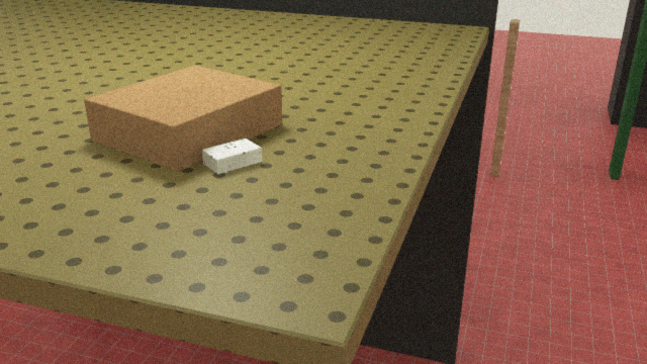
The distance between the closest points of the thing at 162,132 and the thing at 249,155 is 0.6 cm.
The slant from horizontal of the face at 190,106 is 0°.
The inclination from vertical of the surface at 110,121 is 0°.
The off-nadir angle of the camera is 64°.
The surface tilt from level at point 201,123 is 90°.
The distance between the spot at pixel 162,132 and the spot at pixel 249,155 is 8.7 cm.
